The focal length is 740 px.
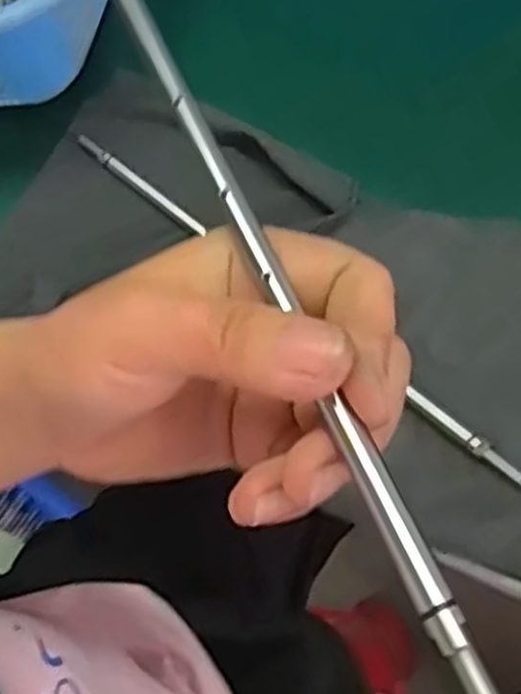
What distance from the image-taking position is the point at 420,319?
1.136ft

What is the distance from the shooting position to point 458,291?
0.35m

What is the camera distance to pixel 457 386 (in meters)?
0.33

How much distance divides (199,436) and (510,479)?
0.495 feet

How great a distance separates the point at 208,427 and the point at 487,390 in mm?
159

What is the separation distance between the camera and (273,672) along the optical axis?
1.426ft

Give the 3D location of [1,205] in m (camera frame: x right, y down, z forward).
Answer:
(-0.141, -0.079, 0.396)

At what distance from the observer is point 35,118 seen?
416mm

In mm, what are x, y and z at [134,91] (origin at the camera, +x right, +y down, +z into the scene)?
(-73, -149, 409)

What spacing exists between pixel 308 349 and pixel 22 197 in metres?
0.28

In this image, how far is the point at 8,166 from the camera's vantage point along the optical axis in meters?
0.40

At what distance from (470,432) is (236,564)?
228mm

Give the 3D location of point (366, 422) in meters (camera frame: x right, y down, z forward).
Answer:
(0.024, 0.015, 0.170)

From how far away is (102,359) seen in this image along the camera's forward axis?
0.595 feet

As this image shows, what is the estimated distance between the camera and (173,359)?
0.18m

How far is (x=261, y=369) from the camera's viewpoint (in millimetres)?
168

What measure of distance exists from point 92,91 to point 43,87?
0.03 m
